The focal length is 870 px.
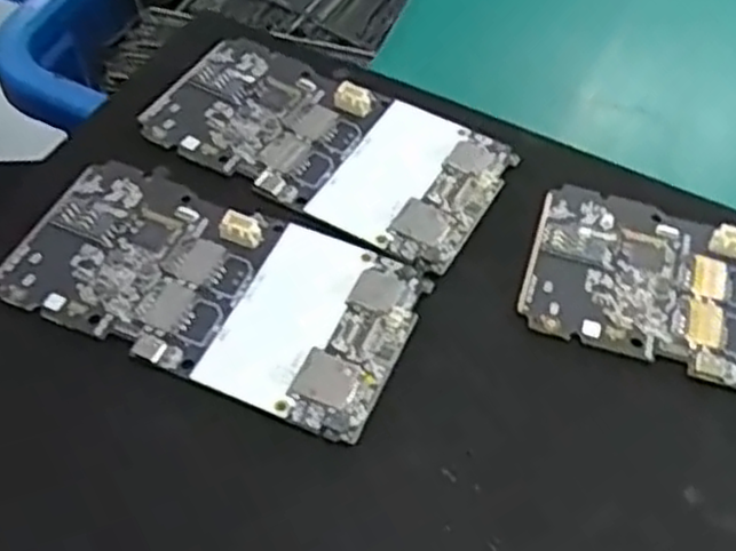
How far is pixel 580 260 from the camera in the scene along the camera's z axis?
29.6 cm

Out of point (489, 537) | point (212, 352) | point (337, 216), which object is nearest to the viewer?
point (489, 537)

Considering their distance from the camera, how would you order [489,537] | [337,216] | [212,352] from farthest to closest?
1. [337,216]
2. [212,352]
3. [489,537]

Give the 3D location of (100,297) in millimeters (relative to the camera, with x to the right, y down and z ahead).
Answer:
(-86, 7, 280)

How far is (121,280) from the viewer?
0.934 ft

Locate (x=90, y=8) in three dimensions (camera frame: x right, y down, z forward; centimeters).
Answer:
(-21.4, -20.6, 67.1)

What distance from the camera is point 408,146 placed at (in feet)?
1.043

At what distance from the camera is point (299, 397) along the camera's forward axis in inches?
10.22

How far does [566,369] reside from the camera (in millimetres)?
275

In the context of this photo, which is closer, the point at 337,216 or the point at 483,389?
the point at 483,389

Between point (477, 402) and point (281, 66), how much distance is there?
0.167 m

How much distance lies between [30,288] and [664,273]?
21.0 cm

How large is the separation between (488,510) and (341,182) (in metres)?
0.127

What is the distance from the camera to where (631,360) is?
276mm

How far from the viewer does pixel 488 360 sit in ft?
0.893

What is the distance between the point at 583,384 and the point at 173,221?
14.7 cm

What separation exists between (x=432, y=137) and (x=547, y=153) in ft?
0.144

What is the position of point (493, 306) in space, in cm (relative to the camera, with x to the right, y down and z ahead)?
(4.1, 1.0, 28.4)

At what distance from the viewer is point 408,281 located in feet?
0.938

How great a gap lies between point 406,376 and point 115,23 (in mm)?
529

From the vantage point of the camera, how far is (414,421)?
0.851 ft

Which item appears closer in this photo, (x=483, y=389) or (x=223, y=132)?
(x=483, y=389)
